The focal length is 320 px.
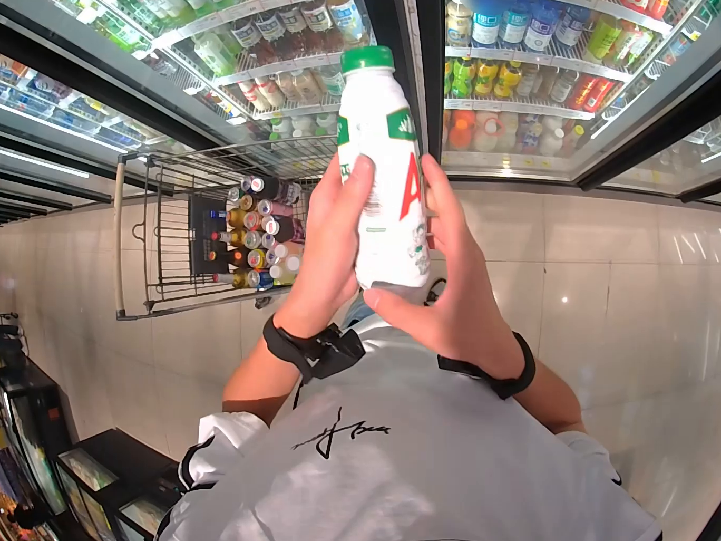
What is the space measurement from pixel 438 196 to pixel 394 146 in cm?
4.8

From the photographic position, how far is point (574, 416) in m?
0.312

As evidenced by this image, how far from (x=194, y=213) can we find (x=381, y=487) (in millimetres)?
968

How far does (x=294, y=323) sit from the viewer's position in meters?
0.287

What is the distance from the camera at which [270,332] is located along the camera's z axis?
0.986ft

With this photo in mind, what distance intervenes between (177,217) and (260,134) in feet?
1.667

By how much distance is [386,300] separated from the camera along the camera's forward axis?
23.3 centimetres

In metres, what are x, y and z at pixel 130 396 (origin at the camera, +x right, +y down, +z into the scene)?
(-1.715, 0.972, 1.836)

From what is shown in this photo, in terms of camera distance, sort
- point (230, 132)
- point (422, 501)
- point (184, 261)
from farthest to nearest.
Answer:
point (230, 132)
point (184, 261)
point (422, 501)

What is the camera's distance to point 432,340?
23.1 centimetres

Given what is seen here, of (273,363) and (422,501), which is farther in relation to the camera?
(273,363)

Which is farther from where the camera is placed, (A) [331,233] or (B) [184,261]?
(B) [184,261]

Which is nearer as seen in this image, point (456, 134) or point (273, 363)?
point (273, 363)

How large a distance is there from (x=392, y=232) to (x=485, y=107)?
2.937 feet

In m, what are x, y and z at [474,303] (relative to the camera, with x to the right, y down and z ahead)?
(0.085, 0.025, 0.231)

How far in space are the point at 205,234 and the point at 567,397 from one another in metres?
1.020

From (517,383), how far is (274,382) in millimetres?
250

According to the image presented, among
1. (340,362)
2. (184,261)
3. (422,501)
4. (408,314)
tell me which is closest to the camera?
(422,501)

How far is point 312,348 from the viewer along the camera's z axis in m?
0.310

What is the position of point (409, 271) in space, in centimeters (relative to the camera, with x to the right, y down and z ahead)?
(3.9, 0.1, 25.3)

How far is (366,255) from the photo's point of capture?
256 mm

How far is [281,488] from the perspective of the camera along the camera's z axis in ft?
0.644

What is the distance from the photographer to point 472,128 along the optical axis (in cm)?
99.3
